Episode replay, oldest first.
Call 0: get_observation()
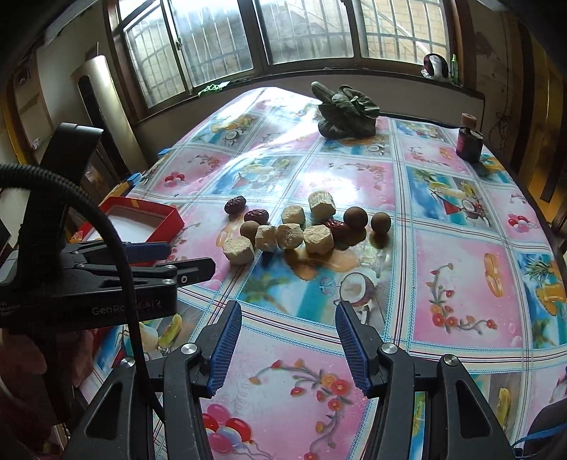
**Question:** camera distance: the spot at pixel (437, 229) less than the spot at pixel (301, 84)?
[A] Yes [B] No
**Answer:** [A]

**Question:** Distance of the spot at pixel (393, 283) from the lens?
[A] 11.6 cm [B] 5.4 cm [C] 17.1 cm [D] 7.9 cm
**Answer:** [C]

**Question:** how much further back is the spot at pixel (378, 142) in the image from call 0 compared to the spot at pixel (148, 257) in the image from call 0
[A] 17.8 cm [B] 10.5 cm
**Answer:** [A]

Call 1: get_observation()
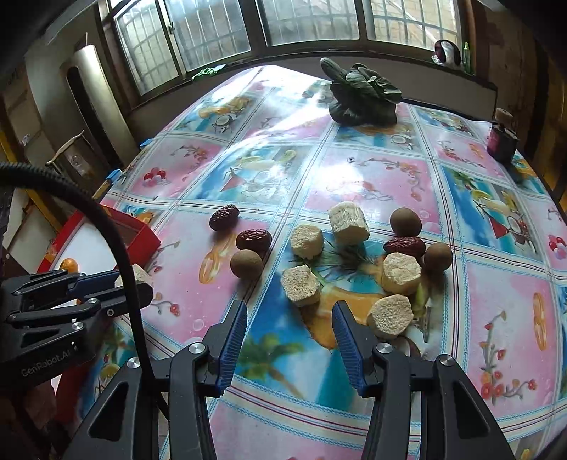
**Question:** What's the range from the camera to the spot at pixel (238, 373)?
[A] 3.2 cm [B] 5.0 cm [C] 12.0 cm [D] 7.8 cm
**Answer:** [C]

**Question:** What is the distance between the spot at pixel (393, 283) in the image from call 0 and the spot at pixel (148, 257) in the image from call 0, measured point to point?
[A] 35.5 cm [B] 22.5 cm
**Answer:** [B]

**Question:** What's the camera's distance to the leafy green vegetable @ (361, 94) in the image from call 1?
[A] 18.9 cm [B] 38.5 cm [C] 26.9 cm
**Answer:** [C]

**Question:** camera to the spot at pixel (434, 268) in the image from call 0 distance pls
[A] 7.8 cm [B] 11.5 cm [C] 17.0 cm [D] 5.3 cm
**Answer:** [C]

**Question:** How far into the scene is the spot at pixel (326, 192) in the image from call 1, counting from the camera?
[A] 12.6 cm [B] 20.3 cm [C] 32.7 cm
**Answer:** [B]

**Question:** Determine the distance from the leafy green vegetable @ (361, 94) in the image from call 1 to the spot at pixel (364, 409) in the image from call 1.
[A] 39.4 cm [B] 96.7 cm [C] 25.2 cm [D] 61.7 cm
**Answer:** [A]

